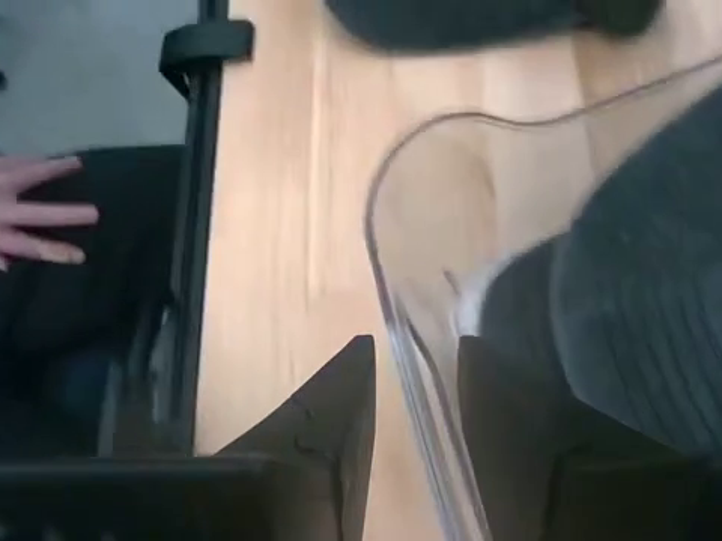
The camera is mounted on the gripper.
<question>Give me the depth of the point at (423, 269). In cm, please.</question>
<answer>22.9 cm or so.</answer>
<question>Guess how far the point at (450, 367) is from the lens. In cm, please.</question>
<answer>21.4 cm from the camera.</answer>
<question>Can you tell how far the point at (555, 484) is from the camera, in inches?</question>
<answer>About 2.4 in from the camera.</answer>
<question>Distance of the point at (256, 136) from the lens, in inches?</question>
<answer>It's roughly 10.7 in from the lens.</answer>
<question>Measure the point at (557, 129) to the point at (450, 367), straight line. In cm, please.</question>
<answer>About 12.5 cm, straight-line.</answer>
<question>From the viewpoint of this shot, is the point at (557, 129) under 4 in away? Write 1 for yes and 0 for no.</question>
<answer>0</answer>
